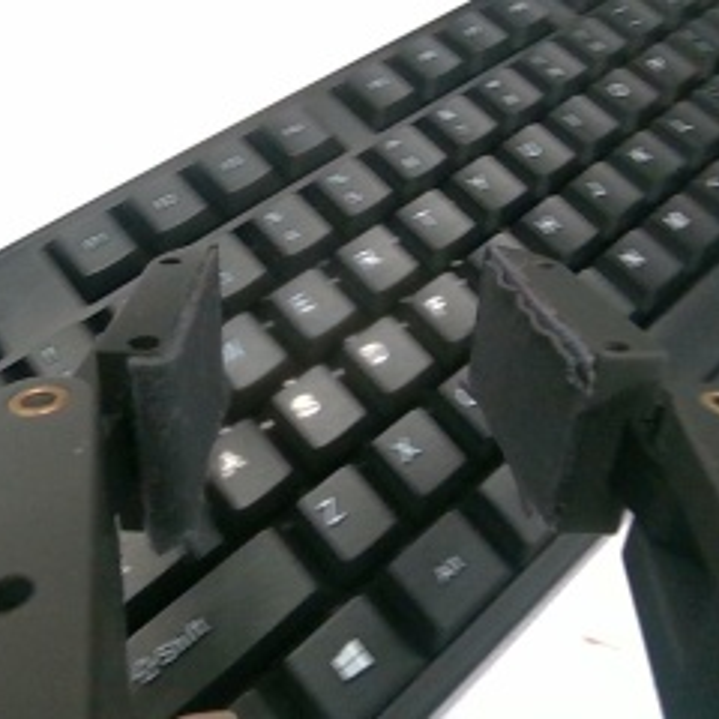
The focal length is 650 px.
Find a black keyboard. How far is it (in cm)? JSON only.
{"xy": [687, 142], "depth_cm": 17.0}
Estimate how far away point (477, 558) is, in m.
0.119
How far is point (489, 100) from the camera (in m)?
0.172
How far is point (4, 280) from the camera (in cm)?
14.0
